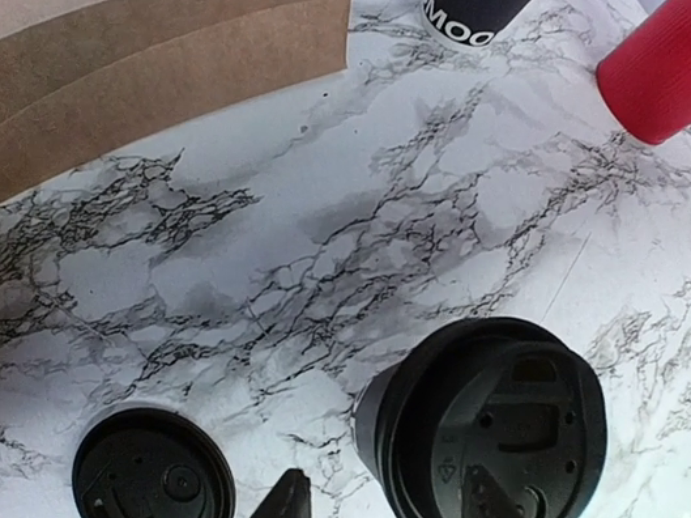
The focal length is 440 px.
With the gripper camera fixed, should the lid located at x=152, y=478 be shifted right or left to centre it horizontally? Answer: Right
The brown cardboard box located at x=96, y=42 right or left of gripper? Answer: Left
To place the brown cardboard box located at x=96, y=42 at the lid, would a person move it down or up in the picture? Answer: Down
